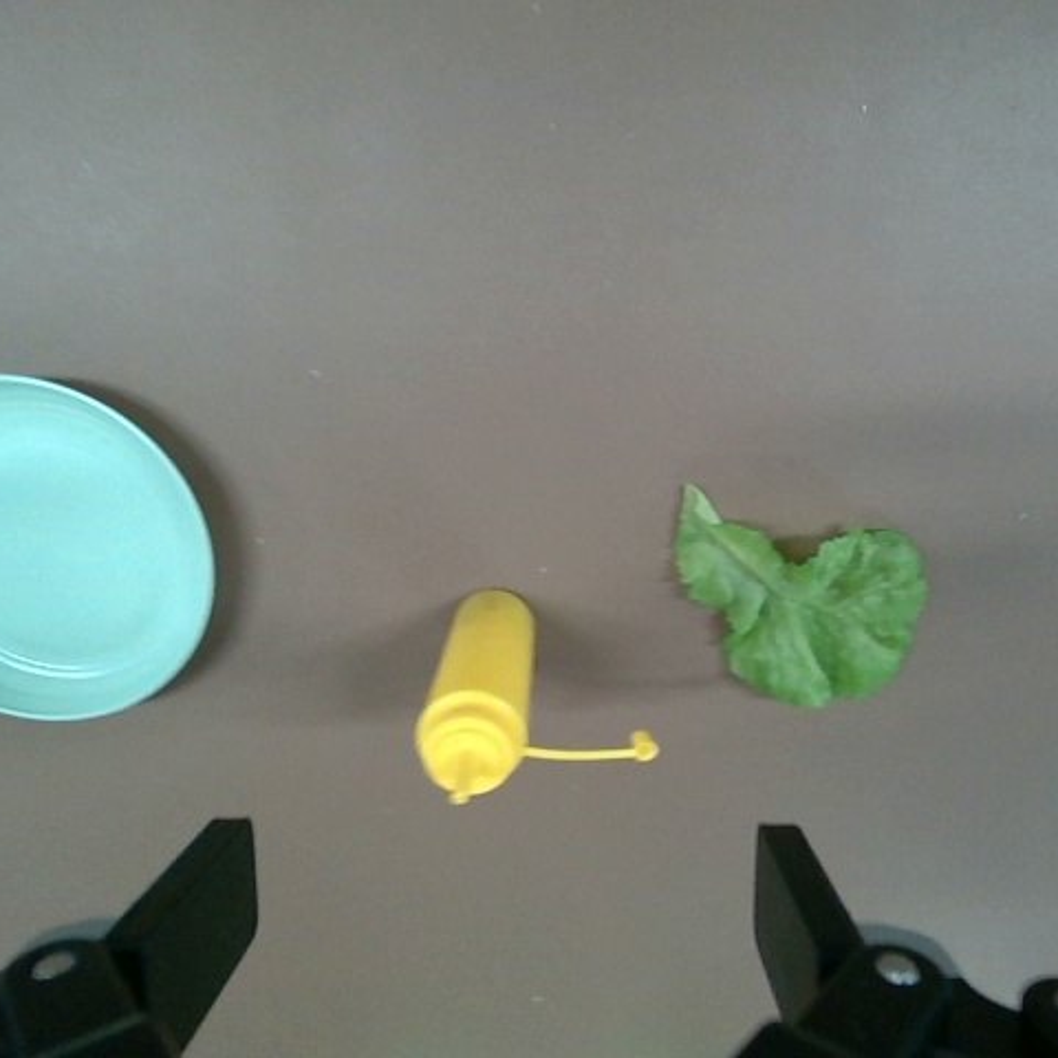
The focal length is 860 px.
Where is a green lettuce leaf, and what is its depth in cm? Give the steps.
Position in the image: (821, 627)
Endpoints: (684, 582), (910, 632)
Size in the image = √((910 - 684)² + (632 - 582)²) = 231 px
Real size ≈ 14.2 cm
Distance = focal length × real size / size in the image = 860 × 14.2 / 231 = 52.9 cm
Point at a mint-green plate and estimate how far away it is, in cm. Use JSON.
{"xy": [38, 571], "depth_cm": 48.5}
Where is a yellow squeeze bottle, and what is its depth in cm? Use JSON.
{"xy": [472, 726], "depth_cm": 36.3}
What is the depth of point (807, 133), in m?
0.433
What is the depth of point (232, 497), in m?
0.481
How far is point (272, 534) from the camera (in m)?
0.488
